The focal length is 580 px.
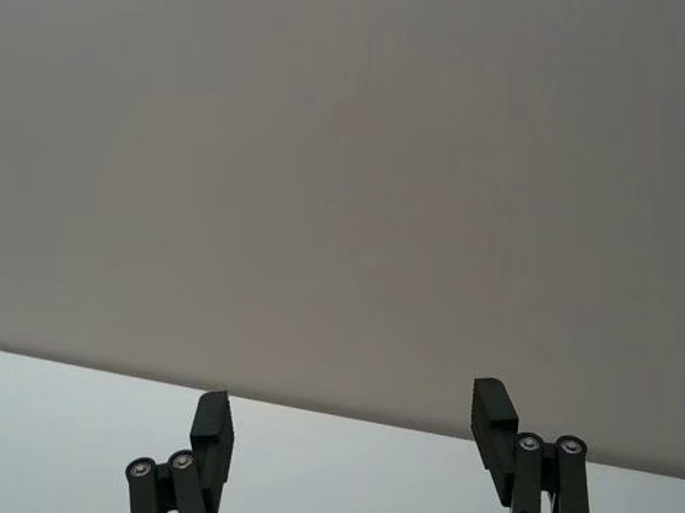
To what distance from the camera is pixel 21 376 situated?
0.47 meters

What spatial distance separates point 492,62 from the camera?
1.061ft

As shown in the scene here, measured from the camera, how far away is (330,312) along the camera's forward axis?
428 millimetres

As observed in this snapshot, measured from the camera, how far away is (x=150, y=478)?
133 millimetres

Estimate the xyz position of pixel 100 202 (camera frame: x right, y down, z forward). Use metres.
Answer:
(-0.189, -0.042, 0.446)

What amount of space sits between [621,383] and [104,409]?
37.5 cm

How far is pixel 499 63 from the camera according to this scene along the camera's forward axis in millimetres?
323

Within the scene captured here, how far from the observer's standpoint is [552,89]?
321mm

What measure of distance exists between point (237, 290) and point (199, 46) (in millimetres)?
179

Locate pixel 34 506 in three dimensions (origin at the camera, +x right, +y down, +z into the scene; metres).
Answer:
(-0.195, 0.159, 0.360)

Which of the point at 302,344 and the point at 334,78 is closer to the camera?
the point at 334,78

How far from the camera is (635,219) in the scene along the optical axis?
1.109ft

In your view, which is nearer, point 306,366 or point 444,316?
point 444,316

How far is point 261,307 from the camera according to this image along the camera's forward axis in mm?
445

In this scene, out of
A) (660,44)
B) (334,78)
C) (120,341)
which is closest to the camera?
(660,44)

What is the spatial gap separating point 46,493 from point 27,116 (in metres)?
0.27

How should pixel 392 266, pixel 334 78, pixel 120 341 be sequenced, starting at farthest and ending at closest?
1. pixel 120 341
2. pixel 392 266
3. pixel 334 78

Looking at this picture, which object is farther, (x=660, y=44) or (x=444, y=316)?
(x=444, y=316)

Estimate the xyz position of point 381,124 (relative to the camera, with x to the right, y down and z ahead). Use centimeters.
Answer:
(2.4, -8.2, 35.7)

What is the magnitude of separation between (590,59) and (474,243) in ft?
0.41

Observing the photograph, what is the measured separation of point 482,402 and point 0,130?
0.44 meters

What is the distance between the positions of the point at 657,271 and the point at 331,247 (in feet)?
0.68

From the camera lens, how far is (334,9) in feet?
1.10
